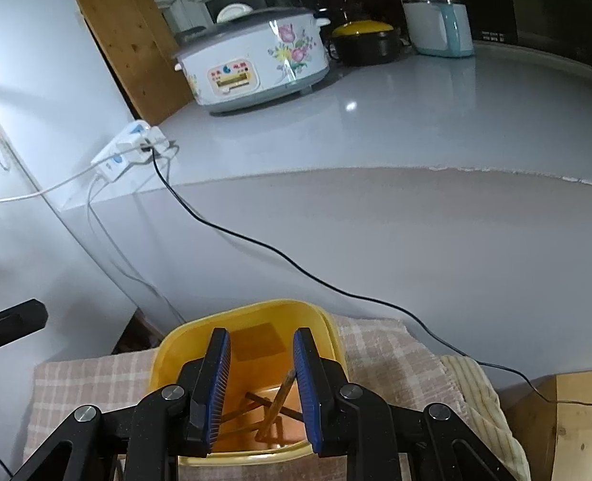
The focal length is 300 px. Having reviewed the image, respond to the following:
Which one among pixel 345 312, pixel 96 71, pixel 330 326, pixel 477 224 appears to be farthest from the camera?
pixel 96 71

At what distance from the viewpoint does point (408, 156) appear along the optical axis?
0.237 metres

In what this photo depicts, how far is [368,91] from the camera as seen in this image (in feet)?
1.311

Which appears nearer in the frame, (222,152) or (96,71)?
(222,152)

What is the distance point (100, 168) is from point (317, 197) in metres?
0.354

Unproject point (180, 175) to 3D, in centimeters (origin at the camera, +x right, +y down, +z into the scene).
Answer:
(-13.8, -8.1, 33.1)

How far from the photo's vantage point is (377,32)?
493mm

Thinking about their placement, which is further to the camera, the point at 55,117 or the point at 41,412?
the point at 55,117

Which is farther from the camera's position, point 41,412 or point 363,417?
point 41,412

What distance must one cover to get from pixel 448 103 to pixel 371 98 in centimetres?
10.8

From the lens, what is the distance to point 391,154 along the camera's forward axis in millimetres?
245

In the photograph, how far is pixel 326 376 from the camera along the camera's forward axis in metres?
0.086

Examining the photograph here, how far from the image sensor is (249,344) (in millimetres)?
245

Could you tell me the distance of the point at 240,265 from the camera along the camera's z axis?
0.392m

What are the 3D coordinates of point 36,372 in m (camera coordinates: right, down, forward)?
(-0.492, 0.248, 0.354)

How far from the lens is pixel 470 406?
0.220 metres

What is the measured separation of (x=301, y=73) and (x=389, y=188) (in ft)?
0.943

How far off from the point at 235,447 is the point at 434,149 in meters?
0.344

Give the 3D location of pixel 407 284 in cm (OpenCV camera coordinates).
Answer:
(12.7, 4.7, 31.5)

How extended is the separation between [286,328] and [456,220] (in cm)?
18.2

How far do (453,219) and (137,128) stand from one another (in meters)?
0.482

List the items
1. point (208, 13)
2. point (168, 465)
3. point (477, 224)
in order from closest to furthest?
point (168, 465) < point (477, 224) < point (208, 13)

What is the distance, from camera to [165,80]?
657 mm
